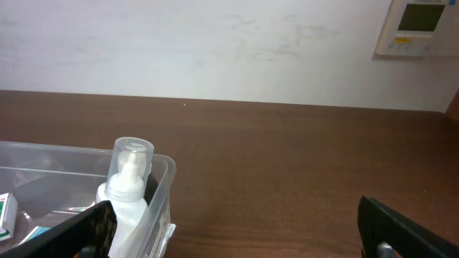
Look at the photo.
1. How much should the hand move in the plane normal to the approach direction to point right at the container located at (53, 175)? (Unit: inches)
left: 8 inches and down: 3 inches
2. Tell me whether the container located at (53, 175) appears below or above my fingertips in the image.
above
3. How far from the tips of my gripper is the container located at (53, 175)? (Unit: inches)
10 inches
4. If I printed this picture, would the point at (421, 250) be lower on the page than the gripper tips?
yes
